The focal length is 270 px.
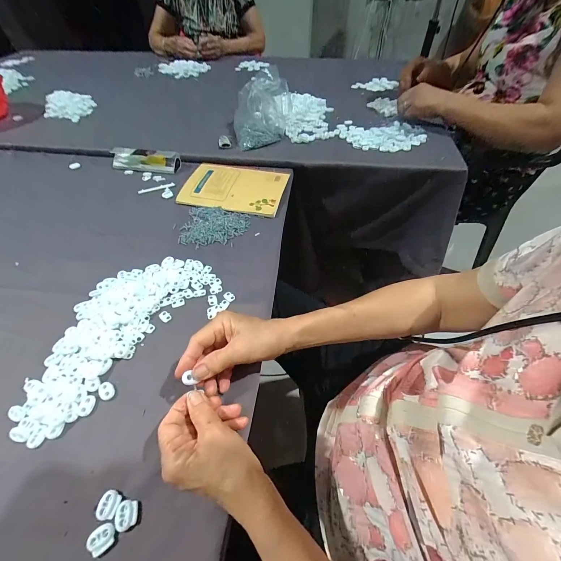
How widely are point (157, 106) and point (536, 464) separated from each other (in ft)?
5.25

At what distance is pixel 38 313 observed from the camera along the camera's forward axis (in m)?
0.41

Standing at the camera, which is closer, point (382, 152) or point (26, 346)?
point (26, 346)

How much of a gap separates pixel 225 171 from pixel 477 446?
1.977 ft

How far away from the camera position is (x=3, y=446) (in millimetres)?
295

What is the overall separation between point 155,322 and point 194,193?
0.30m

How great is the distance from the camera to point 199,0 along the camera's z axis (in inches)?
52.85

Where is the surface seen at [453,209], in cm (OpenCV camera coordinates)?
(43.3, -17.8, 67.8)

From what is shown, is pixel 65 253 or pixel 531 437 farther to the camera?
pixel 65 253

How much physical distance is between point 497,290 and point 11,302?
2.156 feet

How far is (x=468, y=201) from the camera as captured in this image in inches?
30.73

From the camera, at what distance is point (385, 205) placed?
696mm

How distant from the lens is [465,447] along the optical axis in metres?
0.18

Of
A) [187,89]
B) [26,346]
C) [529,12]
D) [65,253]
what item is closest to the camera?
[26,346]

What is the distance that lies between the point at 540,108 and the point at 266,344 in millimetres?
781

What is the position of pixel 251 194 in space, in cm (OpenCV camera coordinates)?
(-6.1, -17.7, 55.5)

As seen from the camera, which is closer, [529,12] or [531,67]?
[531,67]

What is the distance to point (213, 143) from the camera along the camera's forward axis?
1347 millimetres

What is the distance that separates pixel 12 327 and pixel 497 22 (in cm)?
131.0

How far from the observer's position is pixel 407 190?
64.7 cm

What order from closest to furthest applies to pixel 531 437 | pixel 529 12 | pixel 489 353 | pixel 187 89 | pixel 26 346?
pixel 531 437 < pixel 489 353 < pixel 26 346 < pixel 529 12 < pixel 187 89

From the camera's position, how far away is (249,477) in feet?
0.73

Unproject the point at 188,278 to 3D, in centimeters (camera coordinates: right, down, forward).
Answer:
(-14.5, -0.3, 42.5)
